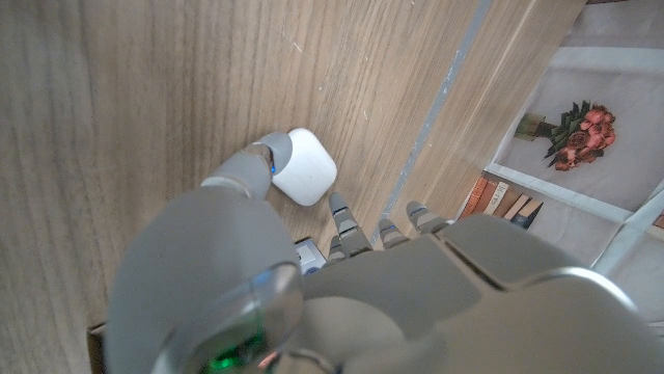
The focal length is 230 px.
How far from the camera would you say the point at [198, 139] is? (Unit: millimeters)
137 millimeters.
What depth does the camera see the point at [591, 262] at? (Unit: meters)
0.347 meters.
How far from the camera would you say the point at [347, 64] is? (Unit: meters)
0.169 meters.
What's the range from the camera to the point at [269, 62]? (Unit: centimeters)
13.9 centimeters.
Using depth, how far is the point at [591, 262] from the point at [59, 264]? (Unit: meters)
0.591 meters.
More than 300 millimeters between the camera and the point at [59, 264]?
Nope.
